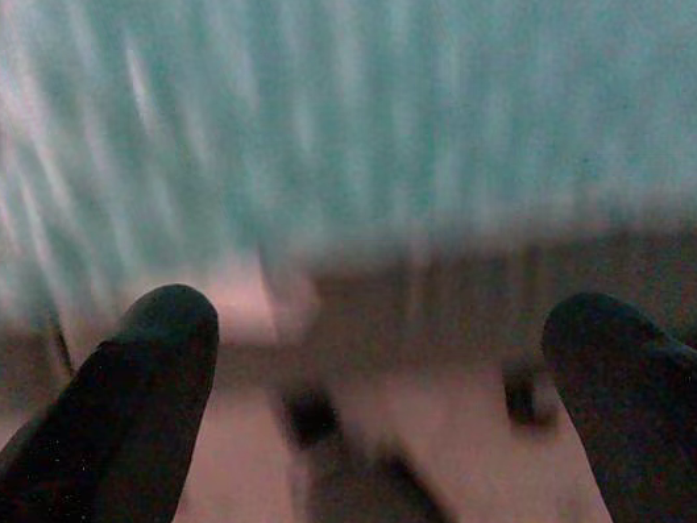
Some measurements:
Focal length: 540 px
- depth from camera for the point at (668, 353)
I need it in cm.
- 7.6 centimeters
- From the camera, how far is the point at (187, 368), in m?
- 0.084 meters
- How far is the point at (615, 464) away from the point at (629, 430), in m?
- 0.008 meters
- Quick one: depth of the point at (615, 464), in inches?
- 3.1 inches
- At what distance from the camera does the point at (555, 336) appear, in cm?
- 10.0 centimeters
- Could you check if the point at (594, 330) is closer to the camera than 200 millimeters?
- Yes
